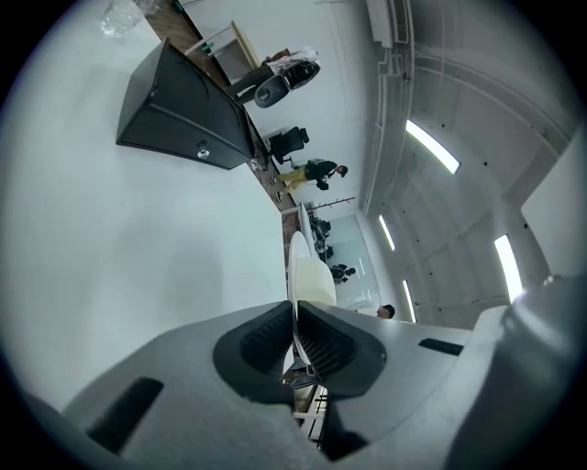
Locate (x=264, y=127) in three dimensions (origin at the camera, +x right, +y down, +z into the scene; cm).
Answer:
(-62.1, -231.7, 251.9)

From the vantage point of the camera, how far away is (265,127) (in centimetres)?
252.8

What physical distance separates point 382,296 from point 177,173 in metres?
5.222

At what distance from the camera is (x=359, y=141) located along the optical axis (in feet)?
9.852

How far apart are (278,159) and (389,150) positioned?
2.840 meters

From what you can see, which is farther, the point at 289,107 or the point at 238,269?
the point at 289,107

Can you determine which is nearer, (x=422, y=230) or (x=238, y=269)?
(x=238, y=269)

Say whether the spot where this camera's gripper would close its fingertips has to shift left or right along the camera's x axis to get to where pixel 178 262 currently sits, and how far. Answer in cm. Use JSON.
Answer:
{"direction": "left", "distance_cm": 15.5}

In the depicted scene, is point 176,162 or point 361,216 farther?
point 361,216

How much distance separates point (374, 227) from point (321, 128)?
151.69 inches

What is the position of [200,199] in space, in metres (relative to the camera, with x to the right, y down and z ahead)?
(-0.155, -0.058, 0.203)

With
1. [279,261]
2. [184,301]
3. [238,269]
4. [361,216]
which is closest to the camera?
[184,301]

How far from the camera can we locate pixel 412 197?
3191 mm

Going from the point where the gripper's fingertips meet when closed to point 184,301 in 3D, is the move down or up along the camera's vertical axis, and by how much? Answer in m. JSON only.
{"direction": "down", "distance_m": 0.032}

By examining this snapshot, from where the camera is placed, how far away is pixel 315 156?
3.342 m

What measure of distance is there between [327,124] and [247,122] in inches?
132.39

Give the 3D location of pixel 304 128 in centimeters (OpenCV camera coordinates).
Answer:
(23.4, -238.1, 264.9)

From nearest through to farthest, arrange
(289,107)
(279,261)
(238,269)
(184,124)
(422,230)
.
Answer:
1. (184,124)
2. (238,269)
3. (279,261)
4. (289,107)
5. (422,230)

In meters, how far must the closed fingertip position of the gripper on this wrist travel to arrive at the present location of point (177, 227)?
0.181

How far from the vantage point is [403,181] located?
132.07 inches

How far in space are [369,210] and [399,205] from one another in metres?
1.240

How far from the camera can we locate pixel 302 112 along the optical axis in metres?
2.332

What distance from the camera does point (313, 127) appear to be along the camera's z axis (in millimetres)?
2648

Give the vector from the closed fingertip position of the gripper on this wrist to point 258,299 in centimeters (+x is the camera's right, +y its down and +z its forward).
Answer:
(-9.0, 9.8, 19.1)

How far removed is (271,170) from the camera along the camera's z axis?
10.800 ft

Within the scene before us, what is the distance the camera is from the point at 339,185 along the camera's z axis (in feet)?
14.351

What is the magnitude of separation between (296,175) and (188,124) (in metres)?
3.110
